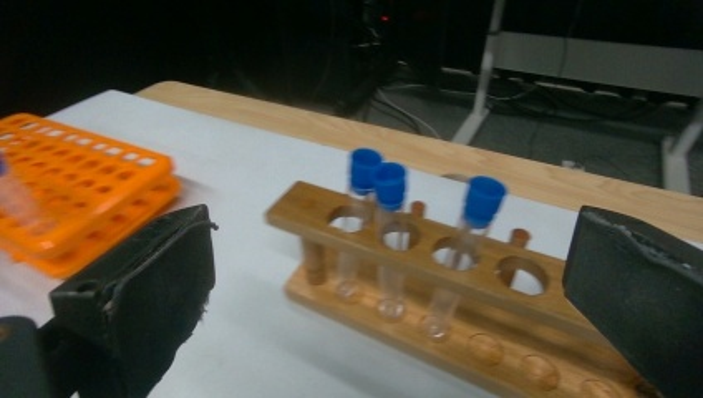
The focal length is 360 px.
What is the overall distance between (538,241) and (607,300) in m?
0.24

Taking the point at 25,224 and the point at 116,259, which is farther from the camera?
the point at 25,224

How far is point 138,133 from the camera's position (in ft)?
1.49

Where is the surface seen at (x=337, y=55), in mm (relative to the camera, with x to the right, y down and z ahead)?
(-53, -607, 1515)

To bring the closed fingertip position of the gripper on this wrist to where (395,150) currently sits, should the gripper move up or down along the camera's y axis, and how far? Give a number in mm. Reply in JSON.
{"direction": "up", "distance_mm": 68}

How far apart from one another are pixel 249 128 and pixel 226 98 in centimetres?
15.1

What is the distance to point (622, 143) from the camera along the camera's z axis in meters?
1.48

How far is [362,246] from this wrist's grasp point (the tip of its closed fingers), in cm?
7.2

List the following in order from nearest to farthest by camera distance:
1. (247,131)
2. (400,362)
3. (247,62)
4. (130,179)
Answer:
1. (400,362)
2. (130,179)
3. (247,131)
4. (247,62)

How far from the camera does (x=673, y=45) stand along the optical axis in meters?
1.49

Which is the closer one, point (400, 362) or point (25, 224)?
point (400, 362)

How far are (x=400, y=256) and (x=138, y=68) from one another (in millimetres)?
1450

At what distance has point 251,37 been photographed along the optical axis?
4.843 ft

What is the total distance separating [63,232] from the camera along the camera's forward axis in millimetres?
253

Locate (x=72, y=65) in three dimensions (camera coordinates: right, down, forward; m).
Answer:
(-0.845, -0.407, 1.085)

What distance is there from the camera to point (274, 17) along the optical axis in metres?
1.41

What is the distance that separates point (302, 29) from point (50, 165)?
127.7cm

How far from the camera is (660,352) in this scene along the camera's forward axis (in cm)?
6.4

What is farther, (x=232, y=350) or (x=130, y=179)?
(x=130, y=179)

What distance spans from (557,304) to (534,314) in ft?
0.04

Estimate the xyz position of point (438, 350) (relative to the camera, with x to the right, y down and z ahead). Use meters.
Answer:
(0.052, 0.089, 0.211)

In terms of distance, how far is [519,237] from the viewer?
19.7 cm

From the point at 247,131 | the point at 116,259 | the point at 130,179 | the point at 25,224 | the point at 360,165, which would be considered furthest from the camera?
the point at 247,131

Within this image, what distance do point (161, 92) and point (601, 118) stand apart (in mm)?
1807

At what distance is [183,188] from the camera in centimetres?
36.5

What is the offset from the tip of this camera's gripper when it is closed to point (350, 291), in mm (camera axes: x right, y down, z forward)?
(-9, 52, 126)

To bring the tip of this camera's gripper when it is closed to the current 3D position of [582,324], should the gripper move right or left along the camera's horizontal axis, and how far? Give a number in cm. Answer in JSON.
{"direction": "right", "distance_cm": 8.6}
